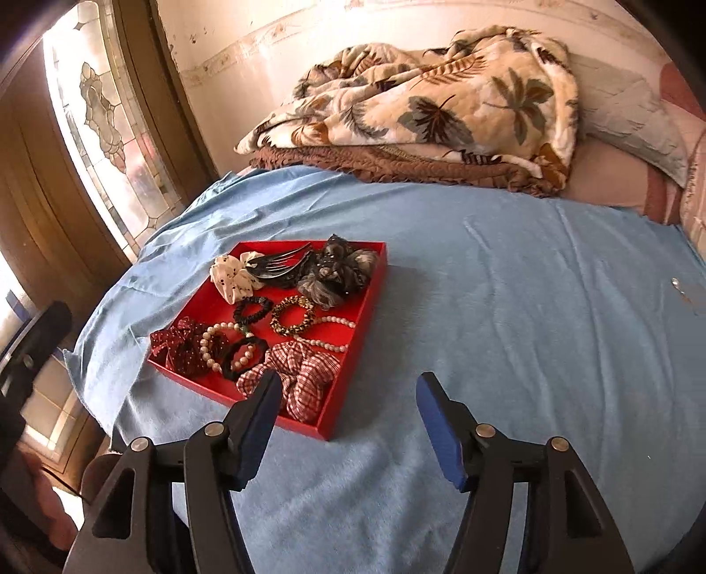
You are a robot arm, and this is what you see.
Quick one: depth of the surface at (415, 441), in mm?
~192 mm

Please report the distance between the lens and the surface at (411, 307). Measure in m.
~0.293 m

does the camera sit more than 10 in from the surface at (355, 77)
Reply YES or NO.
YES

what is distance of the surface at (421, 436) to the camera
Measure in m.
~0.194 m

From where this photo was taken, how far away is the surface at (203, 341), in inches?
~10.8 in

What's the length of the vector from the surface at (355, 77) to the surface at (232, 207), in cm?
~49.1 cm

